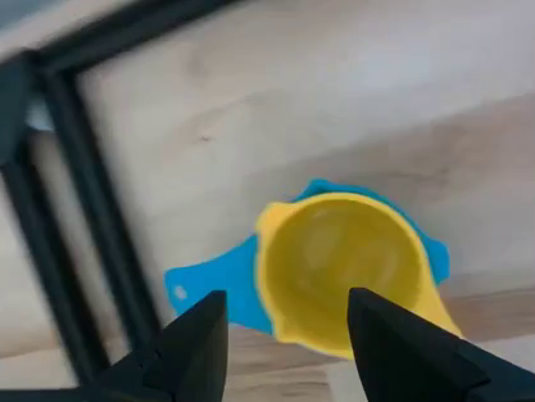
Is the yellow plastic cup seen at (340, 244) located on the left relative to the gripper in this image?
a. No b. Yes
a.
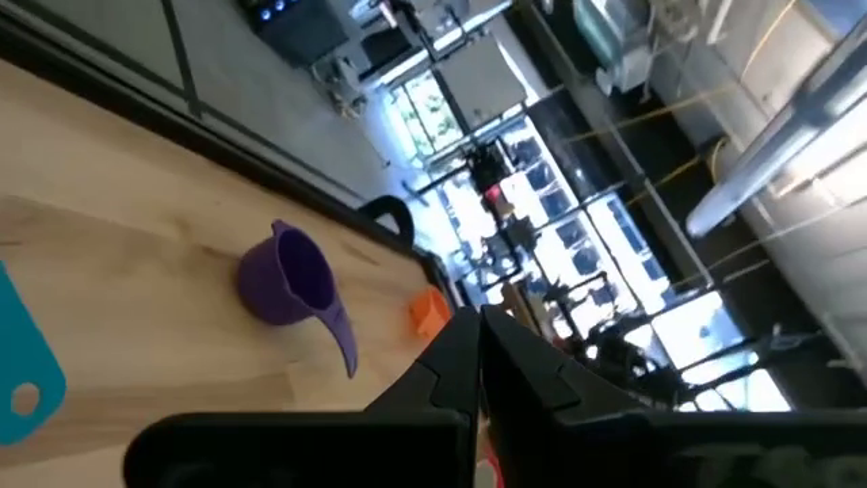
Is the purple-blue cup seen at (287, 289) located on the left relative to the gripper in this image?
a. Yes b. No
a.
